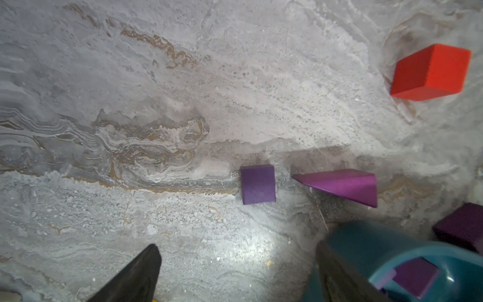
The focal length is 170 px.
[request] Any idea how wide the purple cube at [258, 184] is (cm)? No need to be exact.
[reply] 3 cm
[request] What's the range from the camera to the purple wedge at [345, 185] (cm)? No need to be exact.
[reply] 13 cm
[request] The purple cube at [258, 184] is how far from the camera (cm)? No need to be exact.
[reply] 14 cm
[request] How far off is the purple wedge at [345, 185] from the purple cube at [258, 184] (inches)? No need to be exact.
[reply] 3 in
